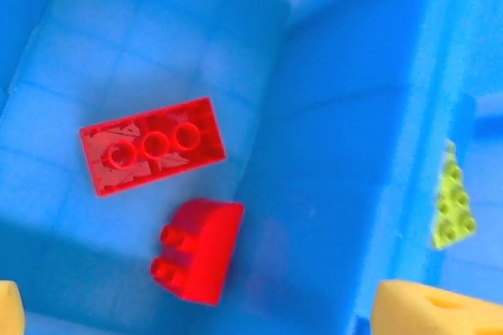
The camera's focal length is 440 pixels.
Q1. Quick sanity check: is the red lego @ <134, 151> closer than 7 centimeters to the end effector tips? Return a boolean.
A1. False

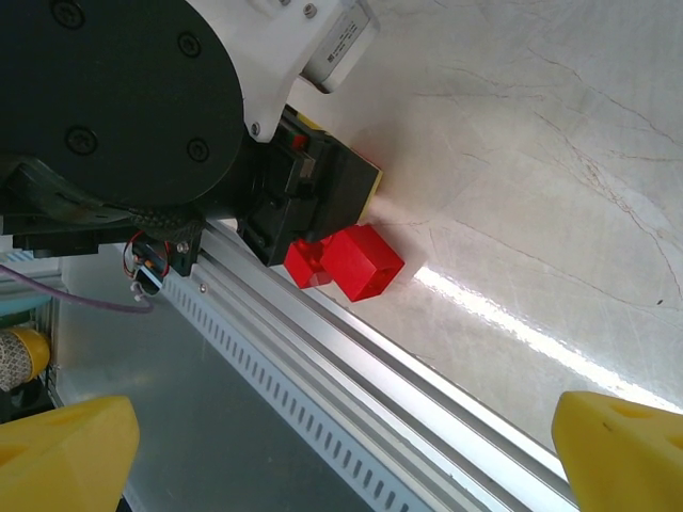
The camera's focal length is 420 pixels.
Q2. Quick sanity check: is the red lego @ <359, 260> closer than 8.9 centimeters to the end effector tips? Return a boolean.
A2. False

